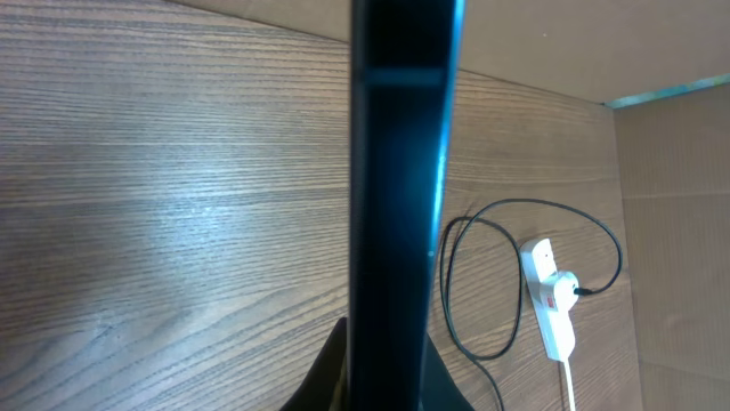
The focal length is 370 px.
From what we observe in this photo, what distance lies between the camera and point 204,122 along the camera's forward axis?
1.037 feet

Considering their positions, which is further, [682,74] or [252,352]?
[682,74]

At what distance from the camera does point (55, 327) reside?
0.816ft

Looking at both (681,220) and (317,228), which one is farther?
(681,220)

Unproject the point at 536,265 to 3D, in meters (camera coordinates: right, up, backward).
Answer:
(0.265, -0.092, -0.574)

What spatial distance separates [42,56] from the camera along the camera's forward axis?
255 mm

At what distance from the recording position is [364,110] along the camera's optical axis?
0.05 m

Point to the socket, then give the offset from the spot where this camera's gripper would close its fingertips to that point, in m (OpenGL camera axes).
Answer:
(551, 307), offset (0.286, -0.123, -0.472)

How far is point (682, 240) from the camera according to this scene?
0.78 meters

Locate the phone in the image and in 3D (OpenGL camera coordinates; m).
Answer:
(399, 170), at (0.004, 0.005, -0.048)

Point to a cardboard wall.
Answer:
(673,206)

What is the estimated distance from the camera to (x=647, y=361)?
84.0 cm

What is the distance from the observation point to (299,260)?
0.36m

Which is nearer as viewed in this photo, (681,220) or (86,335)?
(86,335)

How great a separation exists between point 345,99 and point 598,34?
33.7 cm

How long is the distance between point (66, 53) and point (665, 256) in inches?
41.08

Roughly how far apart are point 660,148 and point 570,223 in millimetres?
309

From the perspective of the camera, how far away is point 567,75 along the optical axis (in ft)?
1.98

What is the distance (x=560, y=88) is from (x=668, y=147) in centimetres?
32.5

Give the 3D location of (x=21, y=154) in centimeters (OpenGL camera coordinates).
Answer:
(-23.0, 3.4, -24.4)
